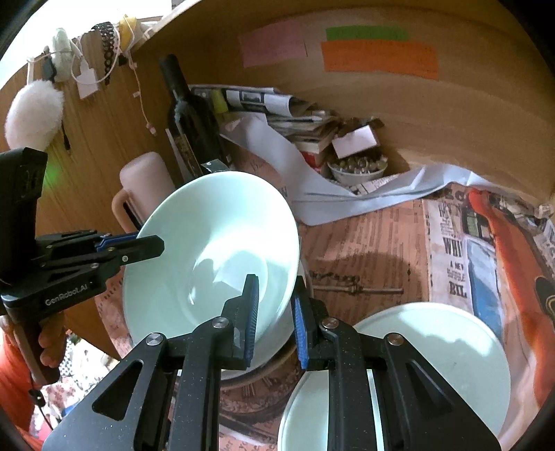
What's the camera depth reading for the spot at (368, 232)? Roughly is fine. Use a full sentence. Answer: The camera is separated from the spot at (368, 232) by 26 cm.
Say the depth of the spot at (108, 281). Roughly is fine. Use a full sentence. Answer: The camera is separated from the spot at (108, 281) by 25 cm.
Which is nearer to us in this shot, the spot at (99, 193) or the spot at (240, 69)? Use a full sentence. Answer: Of the spot at (99, 193) and the spot at (240, 69), the lower depth value goes to the spot at (99, 193).
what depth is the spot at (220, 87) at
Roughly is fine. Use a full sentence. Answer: By my estimate, the spot at (220, 87) is 28 cm from the camera.
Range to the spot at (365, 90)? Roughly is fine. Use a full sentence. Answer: Seen from the camera, the spot at (365, 90) lies at a depth of 28 cm.
